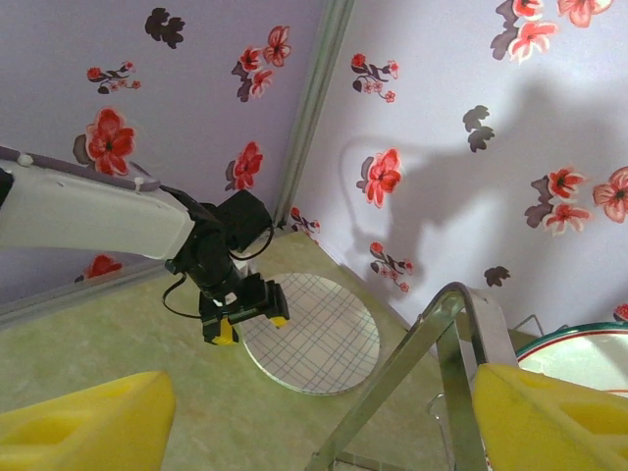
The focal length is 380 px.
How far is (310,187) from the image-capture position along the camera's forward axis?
862 millimetres

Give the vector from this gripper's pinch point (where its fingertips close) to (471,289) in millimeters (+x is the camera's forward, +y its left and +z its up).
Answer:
(151, -97, 2)

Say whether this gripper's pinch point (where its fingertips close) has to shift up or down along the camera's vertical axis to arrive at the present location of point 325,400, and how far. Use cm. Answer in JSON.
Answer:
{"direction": "down", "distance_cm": 22.2}

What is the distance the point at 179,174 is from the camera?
2.273 ft

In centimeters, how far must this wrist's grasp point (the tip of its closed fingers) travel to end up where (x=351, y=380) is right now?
56.4

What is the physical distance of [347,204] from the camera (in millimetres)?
795

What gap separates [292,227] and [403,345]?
0.647 m

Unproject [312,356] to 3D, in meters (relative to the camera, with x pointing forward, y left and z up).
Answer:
(0.639, 0.007, -0.201)

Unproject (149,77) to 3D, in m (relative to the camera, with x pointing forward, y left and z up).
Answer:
(0.552, 0.243, 0.232)

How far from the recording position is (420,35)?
596 mm

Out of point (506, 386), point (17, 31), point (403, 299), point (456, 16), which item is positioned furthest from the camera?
point (403, 299)

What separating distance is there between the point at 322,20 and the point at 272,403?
2.128 ft

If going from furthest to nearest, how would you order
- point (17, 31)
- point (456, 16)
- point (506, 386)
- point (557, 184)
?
point (456, 16) → point (557, 184) → point (17, 31) → point (506, 386)

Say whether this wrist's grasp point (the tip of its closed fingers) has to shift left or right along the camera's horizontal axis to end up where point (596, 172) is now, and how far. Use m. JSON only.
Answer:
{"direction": "right", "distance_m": 0.354}

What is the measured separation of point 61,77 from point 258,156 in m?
0.375

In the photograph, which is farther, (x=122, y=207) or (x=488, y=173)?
(x=488, y=173)

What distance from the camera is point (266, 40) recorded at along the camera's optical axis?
637mm

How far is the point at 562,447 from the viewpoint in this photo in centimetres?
6.2

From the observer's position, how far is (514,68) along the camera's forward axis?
51.6cm

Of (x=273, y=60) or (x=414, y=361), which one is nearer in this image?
(x=414, y=361)

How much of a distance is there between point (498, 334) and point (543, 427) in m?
0.164

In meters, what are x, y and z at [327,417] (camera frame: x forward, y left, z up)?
(0.579, -0.016, -0.276)

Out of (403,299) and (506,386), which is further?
(403,299)

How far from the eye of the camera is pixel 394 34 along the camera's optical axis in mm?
626

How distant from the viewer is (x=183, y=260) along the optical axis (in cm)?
41.3

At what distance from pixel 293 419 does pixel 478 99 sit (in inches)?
21.46

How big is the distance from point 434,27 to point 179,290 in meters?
0.604
